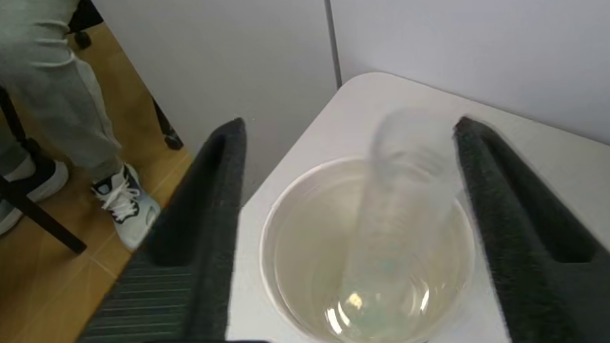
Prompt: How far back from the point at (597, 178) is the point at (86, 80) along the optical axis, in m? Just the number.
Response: 0.692

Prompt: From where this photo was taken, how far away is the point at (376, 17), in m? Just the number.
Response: 0.319

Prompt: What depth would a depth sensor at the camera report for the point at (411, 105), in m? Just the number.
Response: 0.328

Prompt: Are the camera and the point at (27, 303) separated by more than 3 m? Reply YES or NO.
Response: NO

